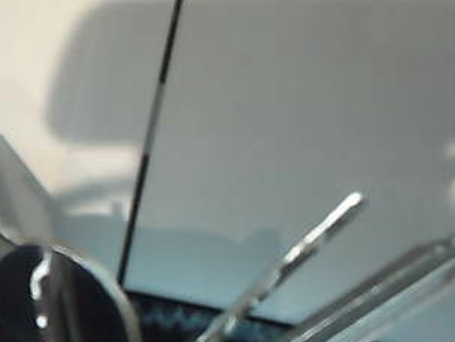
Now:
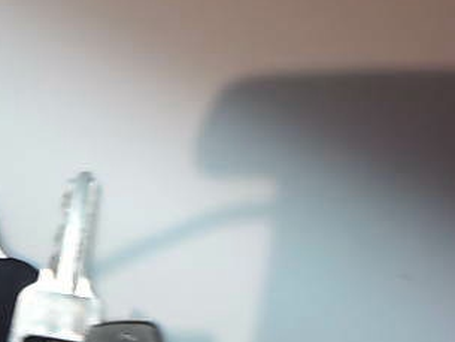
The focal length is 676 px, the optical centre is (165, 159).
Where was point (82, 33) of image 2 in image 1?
out of view
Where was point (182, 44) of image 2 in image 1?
out of view
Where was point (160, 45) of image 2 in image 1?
out of view
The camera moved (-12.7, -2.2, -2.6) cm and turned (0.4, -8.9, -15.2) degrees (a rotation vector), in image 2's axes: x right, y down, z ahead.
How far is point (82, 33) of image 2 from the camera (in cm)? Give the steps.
In image 1: out of view, so can't triangulate
Estimated depth ≈ 18.7 cm
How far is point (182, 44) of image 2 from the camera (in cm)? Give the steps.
In image 1: out of view, so can't triangulate
Estimated depth ≈ 18.3 cm
